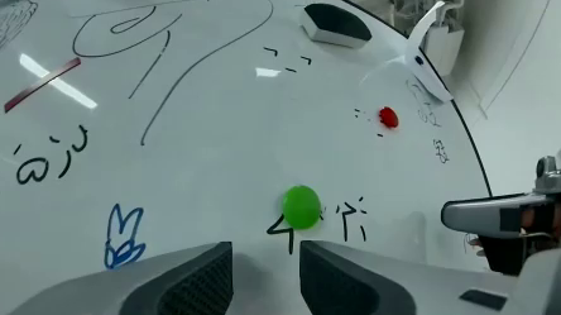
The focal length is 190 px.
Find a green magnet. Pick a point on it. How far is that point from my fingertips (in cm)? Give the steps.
Where the fingertips would meet: at (279, 237), depth ~ 11.0 cm
Green magnet: at (301, 205), depth ~ 12.5 cm
Ahead = object depth - fingertip depth = 12.5 - 11.0 = 1.5 cm
Right of the fingertips ~ 1.6 cm
Down from the fingertips ~ -1.6 cm
Total distance = sqrt(ahead**2 + right**2 + down**2) = sqrt(1.5**2 + 1.6**2 + (-1.6)**2) = 2.7 cm
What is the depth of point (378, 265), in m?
0.07
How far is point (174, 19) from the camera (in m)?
0.17
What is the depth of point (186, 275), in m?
0.07
